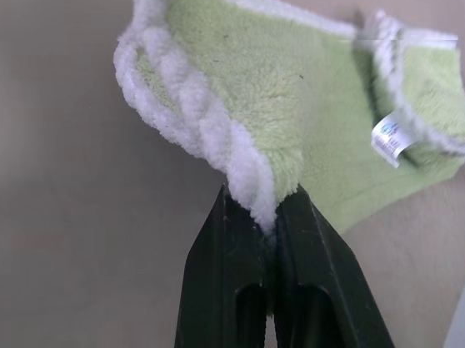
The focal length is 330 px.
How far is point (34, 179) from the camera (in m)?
0.101
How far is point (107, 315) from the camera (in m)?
0.106
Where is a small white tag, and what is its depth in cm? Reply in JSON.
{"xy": [391, 137], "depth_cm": 18.3}
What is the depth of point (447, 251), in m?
0.267
